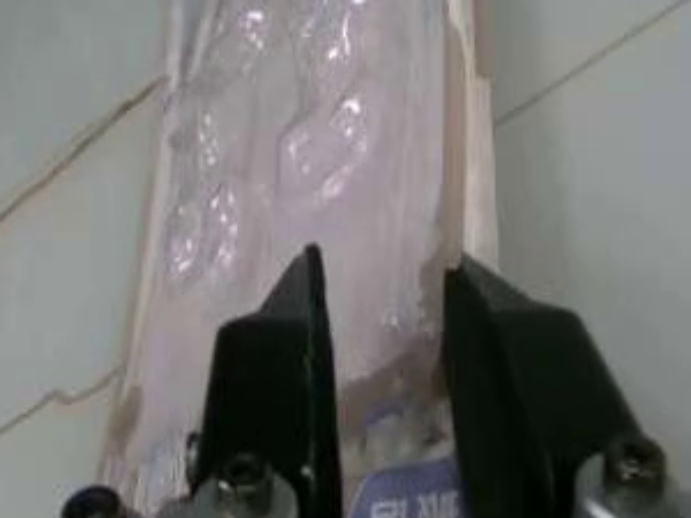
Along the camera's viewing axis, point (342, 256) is 16 cm out.
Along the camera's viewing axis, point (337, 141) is 17 cm out.
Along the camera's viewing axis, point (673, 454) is 12 cm out.
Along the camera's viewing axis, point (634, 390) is 13 cm out.
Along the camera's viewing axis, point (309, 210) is 17 cm out.
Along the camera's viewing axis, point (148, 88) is 27 cm out.
